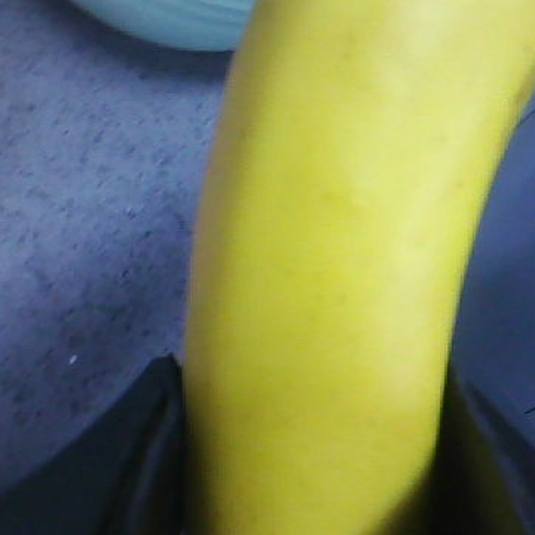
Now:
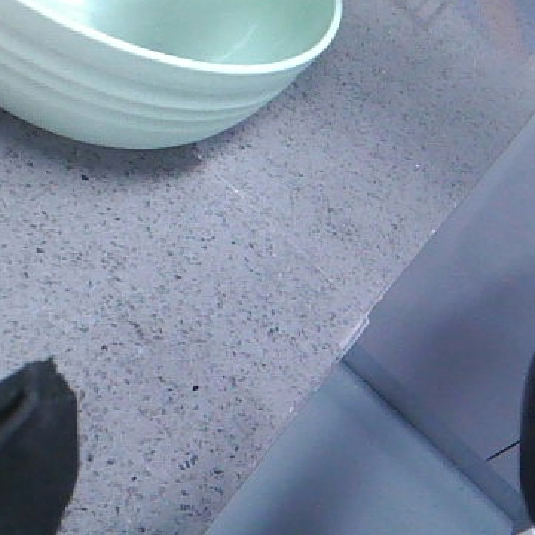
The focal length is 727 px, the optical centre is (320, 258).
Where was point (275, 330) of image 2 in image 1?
hidden
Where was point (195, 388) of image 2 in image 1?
hidden
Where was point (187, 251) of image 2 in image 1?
hidden
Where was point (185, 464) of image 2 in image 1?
hidden
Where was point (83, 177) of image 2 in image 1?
[141, 76]
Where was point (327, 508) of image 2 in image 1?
hidden
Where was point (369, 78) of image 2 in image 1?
hidden
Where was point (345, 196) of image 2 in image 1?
hidden
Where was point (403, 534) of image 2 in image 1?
hidden
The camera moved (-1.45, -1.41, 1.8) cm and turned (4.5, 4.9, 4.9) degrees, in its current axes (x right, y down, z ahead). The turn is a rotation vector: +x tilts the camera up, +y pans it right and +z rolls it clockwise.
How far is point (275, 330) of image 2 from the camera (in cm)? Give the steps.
Match in image 1: hidden, so can't triangulate
Depth by eye ≈ 33.2 cm
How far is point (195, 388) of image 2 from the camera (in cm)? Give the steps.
Match in image 1: hidden, so can't triangulate
Depth by eye ≈ 29.4 cm
